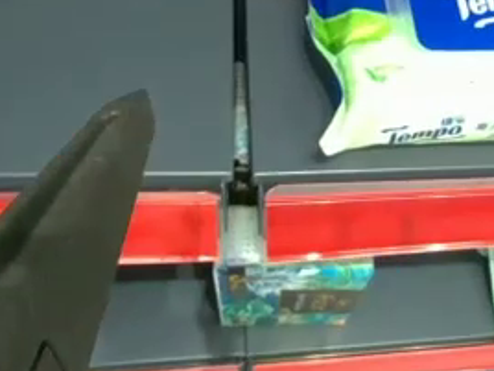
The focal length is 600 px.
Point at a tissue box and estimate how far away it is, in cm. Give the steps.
Pixel: (306, 292)
Edges: (219, 298), (362, 291)
Span in pixels = √((362 − 219)² + (298 − 291)²) = 143 px
Real span ≈ 13.2 cm
Depth = focal length × real span ÷ span in pixels = 600 × 13.2 ÷ 143 = 55.4 cm
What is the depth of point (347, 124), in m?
0.276
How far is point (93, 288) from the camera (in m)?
0.097
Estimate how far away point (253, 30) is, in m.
0.339
